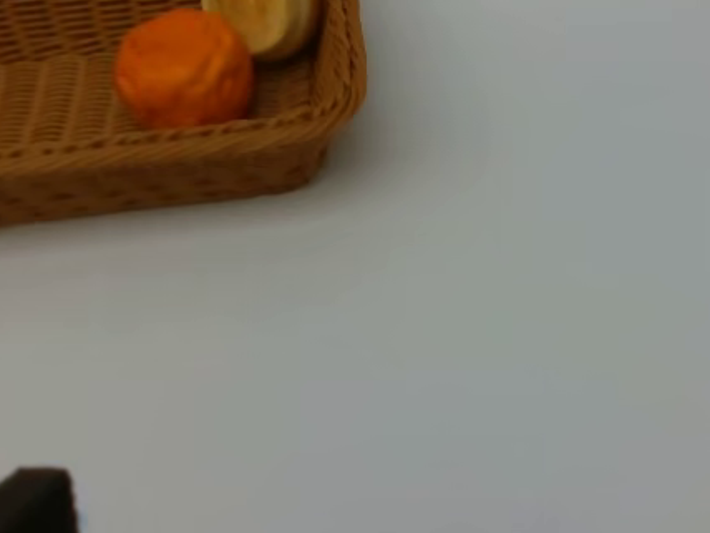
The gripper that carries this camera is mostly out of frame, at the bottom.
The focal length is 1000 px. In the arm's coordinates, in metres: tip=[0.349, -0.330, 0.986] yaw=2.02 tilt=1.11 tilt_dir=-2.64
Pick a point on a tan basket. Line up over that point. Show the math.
Tan basket: at (93, 190)
Going straight down, the gripper lands: below the image
Error right in the image ≈ -0.189 m
Error up in the image ≈ 0.310 m
Image right, in the arm's axes = (cos(yaw), sin(yaw)) = (cos(2.02), sin(2.02)) = (-0.434, 0.901)
Image up, in the arm's axes = (-sin(yaw), cos(yaw)) = (-0.901, -0.434)
Move = error right * image right + error up * image up = -0.189 * (-0.434, 0.901) + 0.310 * (-0.901, -0.434) = (-0.197, -0.305) m
New position = tip + move = (0.349, -0.330) + (-0.197, -0.305) = (0.152, -0.635) m
Length of the move = sqrt((-0.197)^2 + (-0.305)^2) = 0.363 m
Lined up before the move (within 0.02 m)? 0.363 >= 0.02, so no
